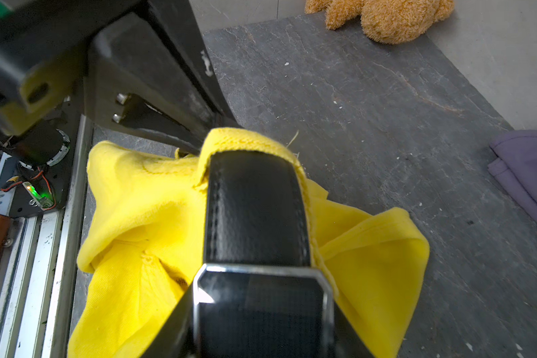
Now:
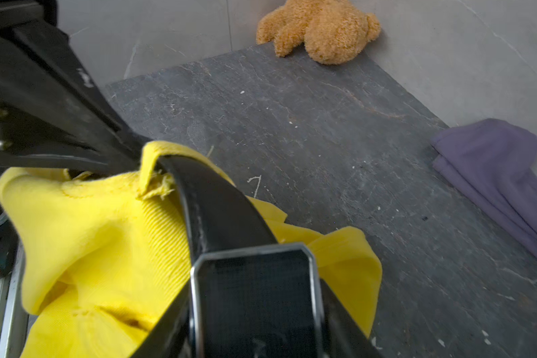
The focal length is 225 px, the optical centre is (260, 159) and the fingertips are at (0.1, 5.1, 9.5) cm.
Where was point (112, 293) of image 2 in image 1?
[167, 253]
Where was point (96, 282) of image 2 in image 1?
[157, 240]
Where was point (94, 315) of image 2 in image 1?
[154, 264]
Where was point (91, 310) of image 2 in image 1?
[153, 259]
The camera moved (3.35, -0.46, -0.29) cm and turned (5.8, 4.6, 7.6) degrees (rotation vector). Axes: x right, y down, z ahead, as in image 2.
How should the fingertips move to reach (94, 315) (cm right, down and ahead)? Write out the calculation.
Match in image 1: (154, 264)
Lens distortion: small
With the camera's turn undone = (154, 264) rotated by (-5.8, -4.6, -7.6) degrees = (142, 314)
Parallax in x = 142 - 94 = 48 px
Pixels from centre = 142 - 260 = -118 px
Depth = (focal length * move right - pixels from centre * move ahead) / parallax = (225 * 3.35 - (-118) * (-0.29)) / 48 = (753.75 - 34.22) / 48 = 719.53 / 48 = 15.0 cm
Right of the camera ~ -11.0 cm
Down from the camera ~ 9.7 cm
Offset = (right, down, depth) - fingertips = (-11.0, 9.7, 15.0) - (0.1, 5.1, 9.5) = (-11.1, 4.6, 5.5) cm
Between the fingers? no
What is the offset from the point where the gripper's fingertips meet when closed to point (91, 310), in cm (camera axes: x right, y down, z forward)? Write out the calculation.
Match in image 1: (153, 259)
Lens distortion: small
With the camera's turn undone = (153, 259) rotated by (-5.8, -4.6, -7.6) degrees = (140, 309)
Parallax in x = 140 - 91 = 49 px
Pixels from centre = 140 - 260 = -120 px
Depth = (focal length * move right - pixels from centre * move ahead) / parallax = (225 * 3.35 - (-120) * (-0.29)) / 49 = (753.75 - 34.8) / 49 = 718.95 / 49 = 14.7 cm
Right of the camera ~ -11.0 cm
Down from the camera ~ 9.2 cm
Offset = (right, down, depth) - fingertips = (-11.0, 9.2, 14.7) - (0.1, 5.1, 9.5) = (-11.1, 4.1, 5.2) cm
Between the fingers? no
